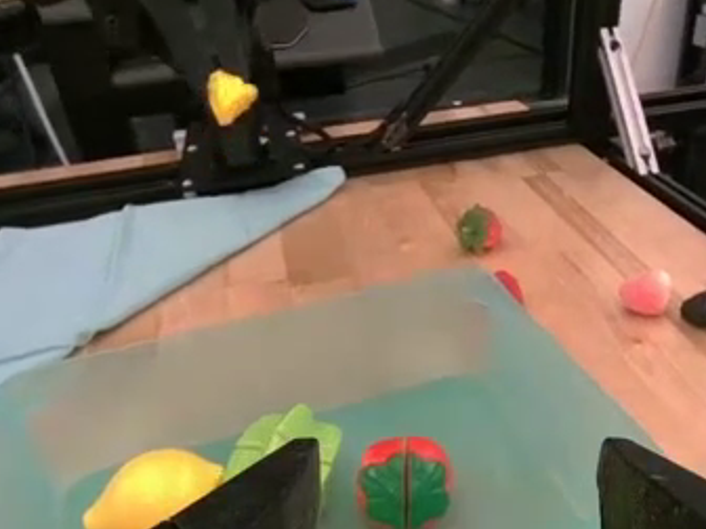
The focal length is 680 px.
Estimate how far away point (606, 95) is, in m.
0.684
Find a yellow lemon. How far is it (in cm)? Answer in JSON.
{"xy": [164, 479], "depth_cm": 29.9}
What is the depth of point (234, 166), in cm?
65.8
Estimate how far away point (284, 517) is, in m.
0.084
